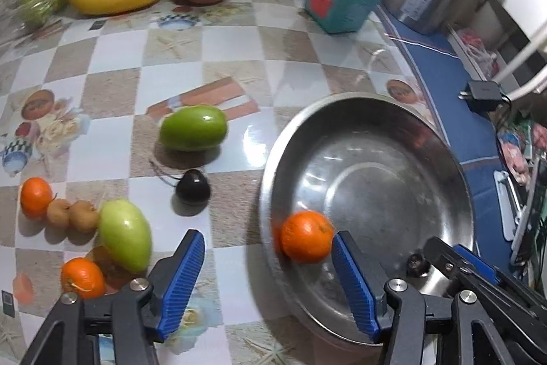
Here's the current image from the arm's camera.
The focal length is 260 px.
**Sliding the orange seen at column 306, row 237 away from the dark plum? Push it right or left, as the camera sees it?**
right

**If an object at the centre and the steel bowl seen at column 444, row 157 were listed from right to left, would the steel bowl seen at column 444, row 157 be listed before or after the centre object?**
before

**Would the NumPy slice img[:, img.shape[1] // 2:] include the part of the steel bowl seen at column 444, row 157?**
yes

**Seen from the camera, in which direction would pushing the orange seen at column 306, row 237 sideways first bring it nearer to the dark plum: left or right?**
left

